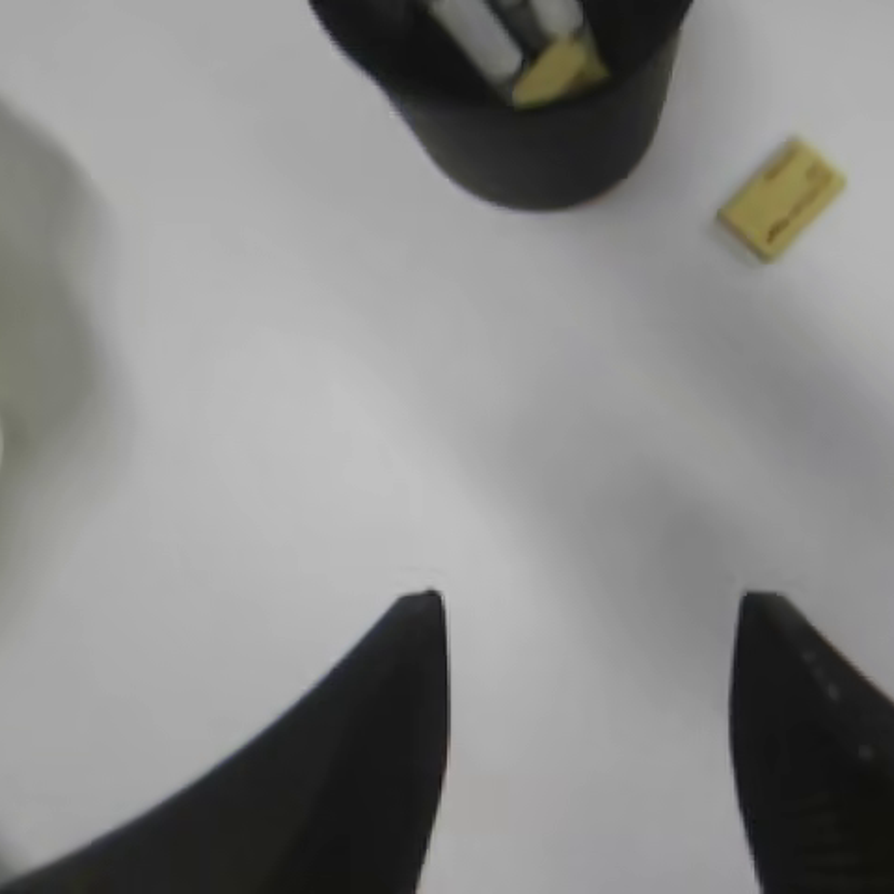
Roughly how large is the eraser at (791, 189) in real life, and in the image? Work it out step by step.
Physical size ≈ 3.3 cm
Endpoints: (742, 241), (822, 158)
Size in the image = √((822 - 742)² + (241 - 158)²) = 115 px
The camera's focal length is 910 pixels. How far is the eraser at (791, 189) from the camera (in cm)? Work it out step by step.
Distance = focal length · physical size / size in the image = 910 · 3.3 / 115 = 26.1 cm
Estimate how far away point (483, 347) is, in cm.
27.9
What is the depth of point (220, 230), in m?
0.28
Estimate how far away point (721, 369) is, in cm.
27.8
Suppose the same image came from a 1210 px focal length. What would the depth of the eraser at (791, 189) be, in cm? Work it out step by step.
Distance = focal length · physical size / size in the image = 1210 · 3.3 / 115 = 34.7 cm
